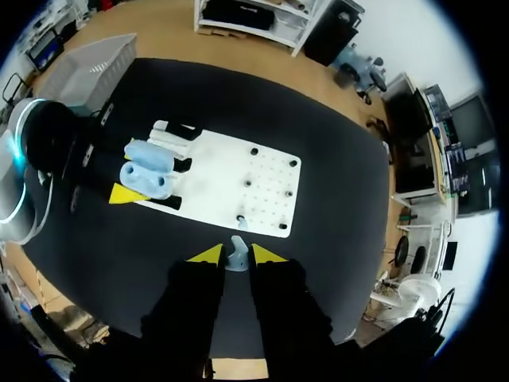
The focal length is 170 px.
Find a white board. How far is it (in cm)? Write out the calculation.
Position in the image: (231, 182)
Endpoints: (210, 223), (230, 137)
Apparent span = sqrt((230 - 210)^2 + (223 - 137)^2) = 88 px
Physical span ≈ 15.8 cm
Depth = focal length * physical span / apparent span = 170 * 15.8 / 88 = 30.5 cm
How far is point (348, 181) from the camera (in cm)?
35.5
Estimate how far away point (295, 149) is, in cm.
33.3
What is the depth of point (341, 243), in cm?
32.7
